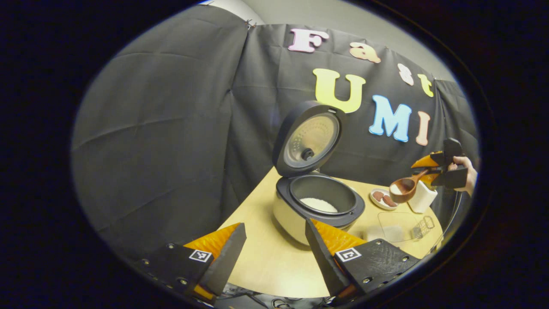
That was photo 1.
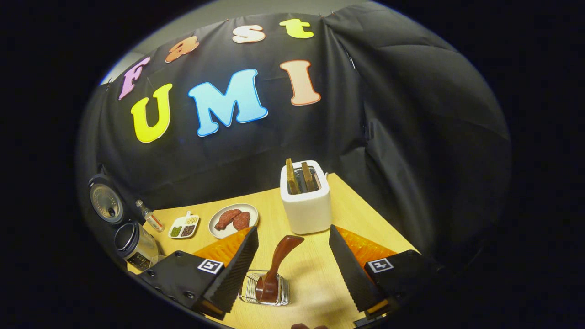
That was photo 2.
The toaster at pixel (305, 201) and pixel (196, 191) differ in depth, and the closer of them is the toaster at pixel (305, 201).
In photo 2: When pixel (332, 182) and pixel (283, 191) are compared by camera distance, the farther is pixel (332, 182).
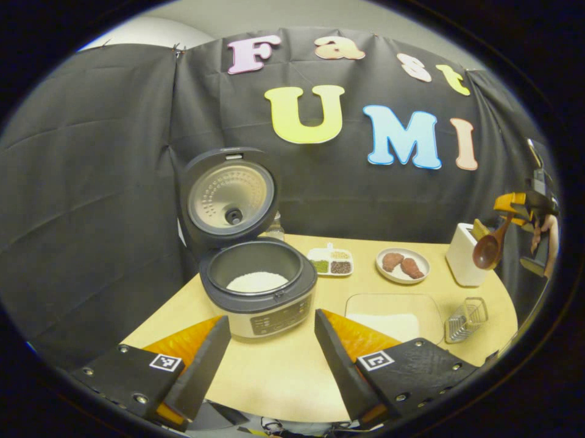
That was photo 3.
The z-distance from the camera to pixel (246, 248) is 44.2 centimeters.
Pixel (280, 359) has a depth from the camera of 30.8 centimeters.
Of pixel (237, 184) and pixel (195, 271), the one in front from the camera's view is pixel (237, 184).
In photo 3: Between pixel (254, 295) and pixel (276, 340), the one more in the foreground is pixel (254, 295).
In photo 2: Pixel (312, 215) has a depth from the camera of 33.6 centimeters.
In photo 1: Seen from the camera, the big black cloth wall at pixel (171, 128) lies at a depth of 51.9 centimeters.
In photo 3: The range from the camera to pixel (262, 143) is 77.4 centimeters.
